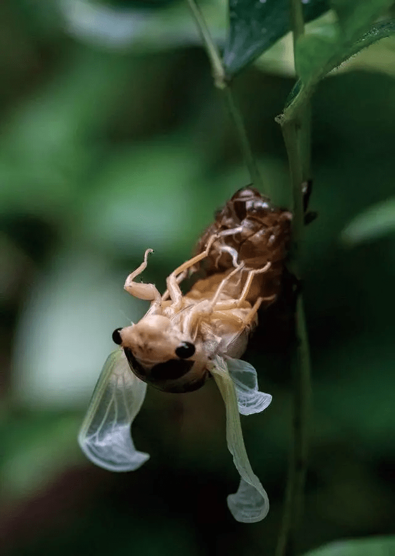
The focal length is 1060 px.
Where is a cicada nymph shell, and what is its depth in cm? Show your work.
Location: (250, 241)
Endpoints: (239, 189), (263, 308)
Apparent span = √((263 - 239)² + (308 - 189)²) = 121 px
Physical span ≈ 2.1 cm
Distance = focal length × physical span / apparent span = 1060 × 2.1 / 121 = 18.4 cm
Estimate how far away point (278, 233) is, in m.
0.180
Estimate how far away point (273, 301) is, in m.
0.183
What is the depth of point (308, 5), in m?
0.192
